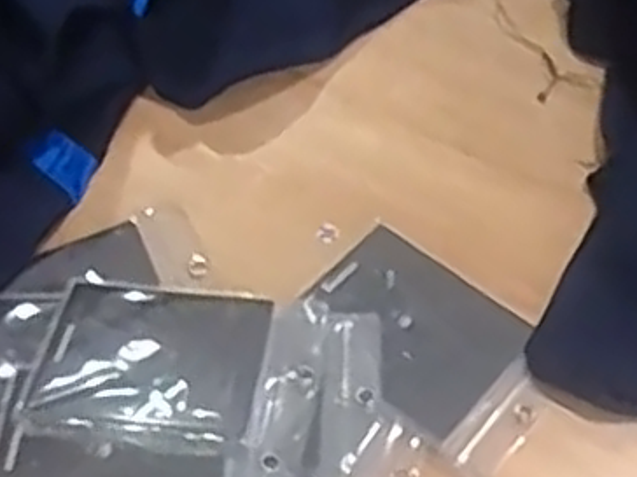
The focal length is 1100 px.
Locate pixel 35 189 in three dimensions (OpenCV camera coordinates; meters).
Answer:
(-0.148, -0.026, 0.578)

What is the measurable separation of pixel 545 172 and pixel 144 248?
0.215 m

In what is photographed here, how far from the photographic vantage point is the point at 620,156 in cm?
57.5

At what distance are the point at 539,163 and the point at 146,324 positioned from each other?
0.739ft

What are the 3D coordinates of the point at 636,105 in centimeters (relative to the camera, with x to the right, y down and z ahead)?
(17.0, -7.1, 58.9)

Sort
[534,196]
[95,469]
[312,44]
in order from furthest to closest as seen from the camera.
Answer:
[312,44], [534,196], [95,469]

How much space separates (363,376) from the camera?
51.2 cm

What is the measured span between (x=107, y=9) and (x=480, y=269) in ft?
0.776

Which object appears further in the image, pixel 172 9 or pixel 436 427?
pixel 172 9

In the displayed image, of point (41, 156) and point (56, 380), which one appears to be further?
point (41, 156)

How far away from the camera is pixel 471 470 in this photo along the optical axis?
49.8cm

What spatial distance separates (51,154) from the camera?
58.4 centimetres

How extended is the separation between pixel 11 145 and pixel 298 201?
5.92 inches

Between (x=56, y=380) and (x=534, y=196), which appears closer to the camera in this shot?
(x=56, y=380)

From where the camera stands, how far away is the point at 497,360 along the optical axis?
52.3cm

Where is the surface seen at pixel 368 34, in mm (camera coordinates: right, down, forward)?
(29, -119, 642)

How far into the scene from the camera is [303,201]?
0.580 metres

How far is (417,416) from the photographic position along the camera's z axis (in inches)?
19.89

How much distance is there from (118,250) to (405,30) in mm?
213

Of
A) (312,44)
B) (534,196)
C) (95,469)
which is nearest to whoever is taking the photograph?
(95,469)

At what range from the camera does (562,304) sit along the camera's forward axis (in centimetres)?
53.4

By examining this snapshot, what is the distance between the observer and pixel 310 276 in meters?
0.548

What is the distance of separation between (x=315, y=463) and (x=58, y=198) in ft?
0.677
